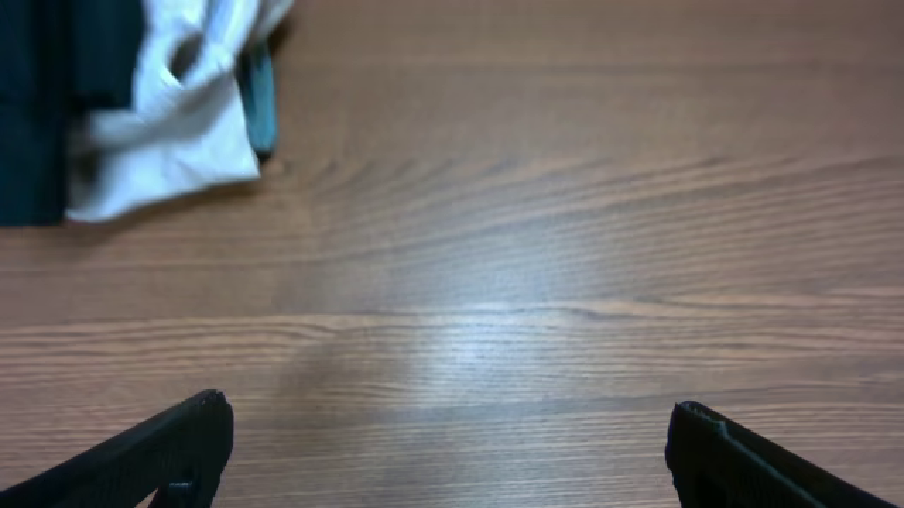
The left-right offset of the black garment at <71, 40> with respect to the end effector is 197 mm to the left.
The approach-axis offset between the TCP and the black garment at <71, 40> is 188 mm.
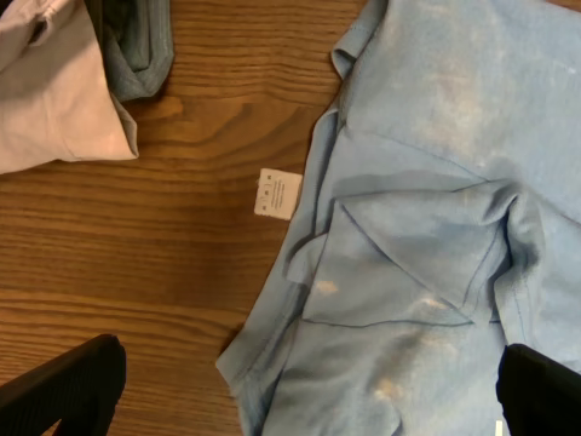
The left-right offset of the light blue T-shirt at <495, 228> with respect to the end effector is 93 mm to the right.
The approach-axis offset between the TCP and the light blue T-shirt is 109 mm.
